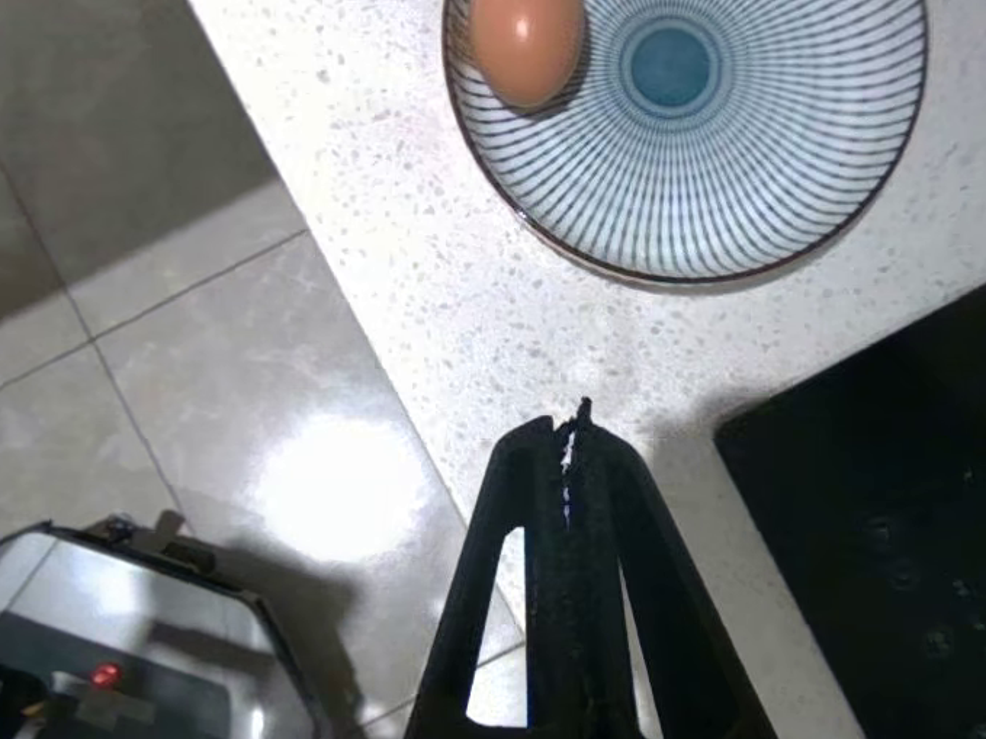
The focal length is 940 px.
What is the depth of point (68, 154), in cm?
118.2
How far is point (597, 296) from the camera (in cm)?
37.7
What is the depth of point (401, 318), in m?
0.375
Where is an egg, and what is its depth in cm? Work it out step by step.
Location: (526, 39)
Opposite edges: (469, 42), (581, 42)
Size in pixels = 581 - 469 = 112 px
Actual size ≈ 4.0 cm
Depth = focal length × actual size / size in pixels = 940 × 4.0 / 112 = 33.6 cm
